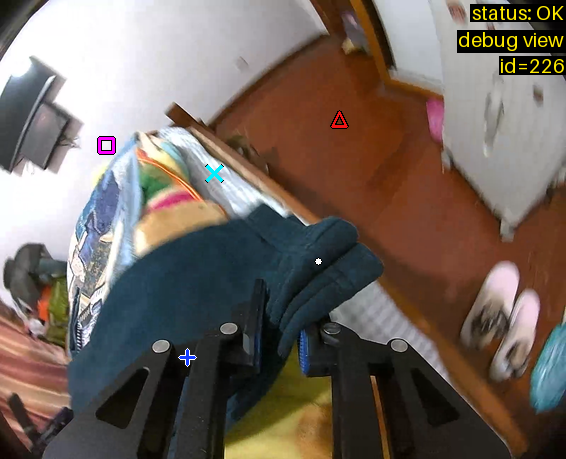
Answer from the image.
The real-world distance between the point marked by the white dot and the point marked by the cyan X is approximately thirty-eight centimetres.
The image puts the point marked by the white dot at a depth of ten centimetres.
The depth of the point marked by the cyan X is forty-two centimetres.
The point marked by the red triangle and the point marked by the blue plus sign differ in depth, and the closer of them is the point marked by the blue plus sign.
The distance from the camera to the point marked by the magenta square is one hundred six centimetres.
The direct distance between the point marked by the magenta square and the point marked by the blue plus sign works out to one hundred sixty-three centimetres.
